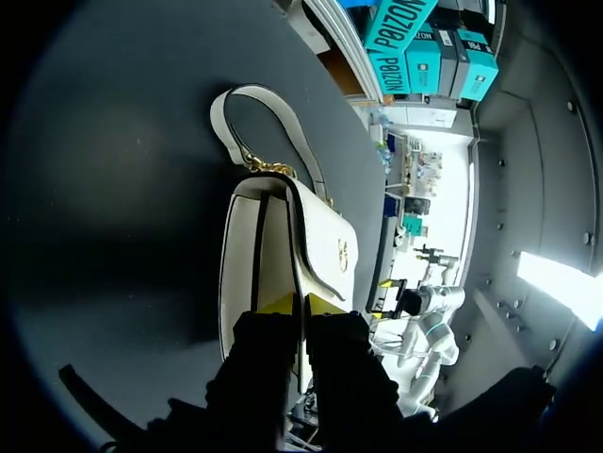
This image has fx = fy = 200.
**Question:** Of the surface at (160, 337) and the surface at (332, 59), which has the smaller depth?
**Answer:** The surface at (160, 337).

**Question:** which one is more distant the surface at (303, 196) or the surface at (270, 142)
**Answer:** The surface at (270, 142).

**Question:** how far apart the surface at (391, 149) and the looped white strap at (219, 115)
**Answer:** About 517.0 centimeters.

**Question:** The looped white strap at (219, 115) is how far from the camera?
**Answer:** About 11.4 centimeters.

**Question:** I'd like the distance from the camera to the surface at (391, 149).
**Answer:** About 437.5 centimeters.

